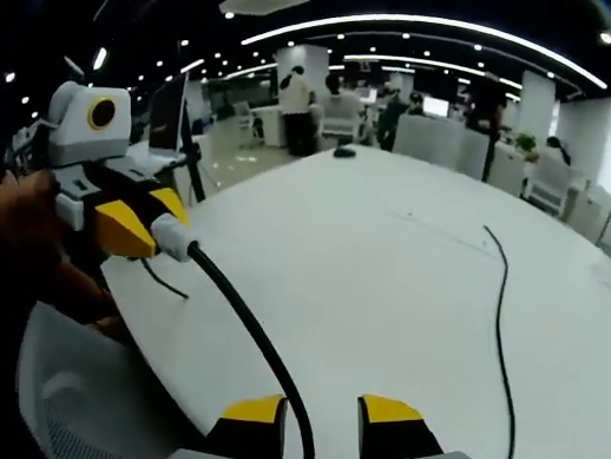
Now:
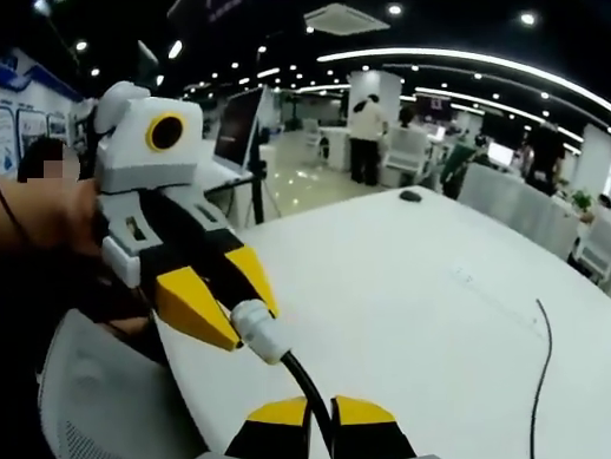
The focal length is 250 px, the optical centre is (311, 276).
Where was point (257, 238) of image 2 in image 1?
[199, 211]
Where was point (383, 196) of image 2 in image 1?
[318, 157]
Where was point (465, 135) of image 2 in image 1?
[398, 94]
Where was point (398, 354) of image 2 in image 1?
[348, 286]
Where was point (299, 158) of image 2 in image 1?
[234, 143]
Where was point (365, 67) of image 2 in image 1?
[290, 43]
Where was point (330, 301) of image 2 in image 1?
[275, 252]
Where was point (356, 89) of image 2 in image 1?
[284, 66]
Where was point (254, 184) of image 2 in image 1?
[190, 166]
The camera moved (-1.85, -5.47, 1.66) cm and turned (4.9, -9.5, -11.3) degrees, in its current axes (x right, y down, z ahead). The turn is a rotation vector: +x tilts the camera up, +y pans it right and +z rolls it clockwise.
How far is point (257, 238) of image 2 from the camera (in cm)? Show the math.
Match in image 1: (199, 211)
Lens distortion: too large to triangulate
Depth by eye ≈ 62.2 cm
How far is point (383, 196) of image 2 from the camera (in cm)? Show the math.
Match in image 1: (318, 157)
Lens distortion: too large to triangulate
Depth by eye ≈ 92.9 cm
